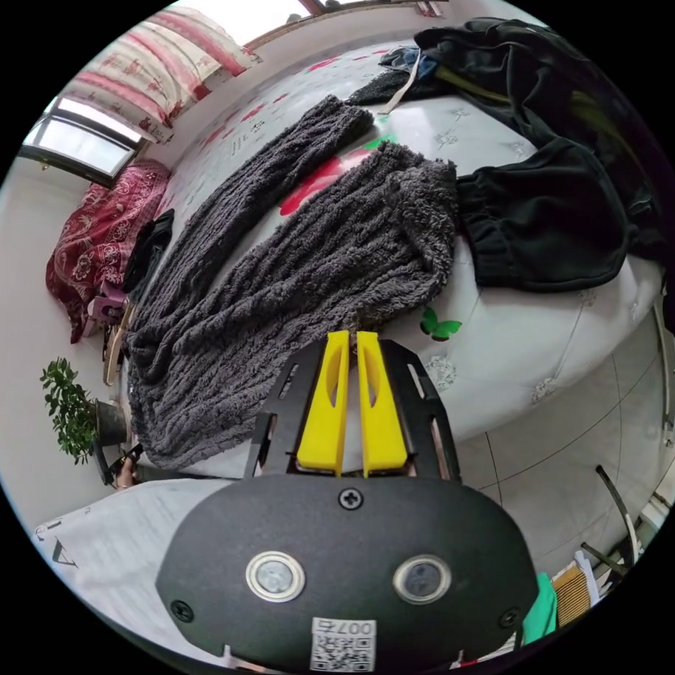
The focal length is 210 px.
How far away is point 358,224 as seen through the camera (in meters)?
0.220

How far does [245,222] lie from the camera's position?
1.045 feet

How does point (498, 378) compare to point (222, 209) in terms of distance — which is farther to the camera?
point (222, 209)

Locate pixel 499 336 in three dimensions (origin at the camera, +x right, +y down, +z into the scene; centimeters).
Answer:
(15.3, -0.2, 16.1)

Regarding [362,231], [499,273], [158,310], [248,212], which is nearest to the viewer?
[499,273]

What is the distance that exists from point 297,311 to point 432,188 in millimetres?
208

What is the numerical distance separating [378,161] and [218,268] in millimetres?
331

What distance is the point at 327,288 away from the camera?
0.767ft

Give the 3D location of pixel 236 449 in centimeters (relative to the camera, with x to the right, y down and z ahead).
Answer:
(-15.8, 17.1, 27.3)

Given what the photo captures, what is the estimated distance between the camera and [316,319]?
23.9cm

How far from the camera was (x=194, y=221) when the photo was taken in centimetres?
41.1

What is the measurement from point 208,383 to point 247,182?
416 mm

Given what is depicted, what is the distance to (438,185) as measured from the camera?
0.163 metres

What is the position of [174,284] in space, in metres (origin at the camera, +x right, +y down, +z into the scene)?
(-0.429, -0.139, 0.439)

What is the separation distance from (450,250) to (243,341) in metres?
0.287

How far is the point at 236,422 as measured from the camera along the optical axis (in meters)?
0.256

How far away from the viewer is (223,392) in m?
0.291

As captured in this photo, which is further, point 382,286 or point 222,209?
point 222,209

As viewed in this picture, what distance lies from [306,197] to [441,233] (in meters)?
0.233

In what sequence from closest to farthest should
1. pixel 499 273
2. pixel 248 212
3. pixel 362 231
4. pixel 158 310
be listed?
pixel 499 273, pixel 362 231, pixel 248 212, pixel 158 310

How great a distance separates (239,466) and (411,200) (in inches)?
16.35

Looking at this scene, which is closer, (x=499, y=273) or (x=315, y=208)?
(x=499, y=273)

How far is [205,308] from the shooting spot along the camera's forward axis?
32.2 centimetres
